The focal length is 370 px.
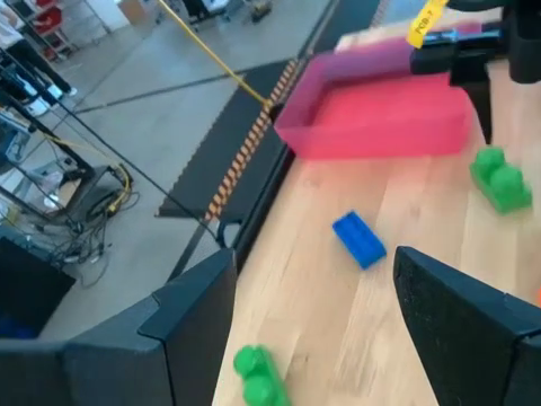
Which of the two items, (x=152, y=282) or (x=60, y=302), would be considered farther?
(x=60, y=302)

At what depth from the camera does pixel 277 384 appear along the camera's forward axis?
0.340 metres

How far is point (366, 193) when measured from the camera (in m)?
0.454

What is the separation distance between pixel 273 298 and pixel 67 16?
6.860 m

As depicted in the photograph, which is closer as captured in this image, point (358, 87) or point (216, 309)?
point (216, 309)

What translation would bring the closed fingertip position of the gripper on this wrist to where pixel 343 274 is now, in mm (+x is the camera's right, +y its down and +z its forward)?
(66, 58, 287)

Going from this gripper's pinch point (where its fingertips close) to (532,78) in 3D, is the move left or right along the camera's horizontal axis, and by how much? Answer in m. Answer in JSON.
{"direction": "right", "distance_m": 0.150}

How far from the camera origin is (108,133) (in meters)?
3.615

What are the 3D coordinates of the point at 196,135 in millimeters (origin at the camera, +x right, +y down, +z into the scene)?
(-540, -492, 2704)

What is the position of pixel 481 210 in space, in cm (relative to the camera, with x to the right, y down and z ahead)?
(21.7, 0.8, 36.6)

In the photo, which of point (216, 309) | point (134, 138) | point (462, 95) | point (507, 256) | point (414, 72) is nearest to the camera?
point (216, 309)

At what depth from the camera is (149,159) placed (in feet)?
9.274

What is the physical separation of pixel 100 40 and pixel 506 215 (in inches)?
277.28

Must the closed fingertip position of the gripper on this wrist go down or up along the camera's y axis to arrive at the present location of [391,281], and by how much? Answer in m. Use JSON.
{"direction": "down", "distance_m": 0.059}

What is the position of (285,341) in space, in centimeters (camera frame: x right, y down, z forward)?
(1.6, 14.4, 37.7)

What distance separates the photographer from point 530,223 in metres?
0.333

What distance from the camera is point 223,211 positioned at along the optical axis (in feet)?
6.461

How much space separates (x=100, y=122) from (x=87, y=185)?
1490mm

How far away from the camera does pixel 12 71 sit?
231.3cm

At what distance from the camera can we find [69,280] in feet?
7.234

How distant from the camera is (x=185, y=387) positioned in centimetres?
6.9

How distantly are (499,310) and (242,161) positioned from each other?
2.154 m

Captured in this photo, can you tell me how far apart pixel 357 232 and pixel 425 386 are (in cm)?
16.1

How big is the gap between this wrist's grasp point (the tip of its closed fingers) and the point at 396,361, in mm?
256

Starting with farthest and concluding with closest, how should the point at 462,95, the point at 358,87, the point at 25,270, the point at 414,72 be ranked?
the point at 25,270, the point at 358,87, the point at 462,95, the point at 414,72

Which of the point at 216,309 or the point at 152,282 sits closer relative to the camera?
the point at 216,309

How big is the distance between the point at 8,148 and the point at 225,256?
3193 millimetres
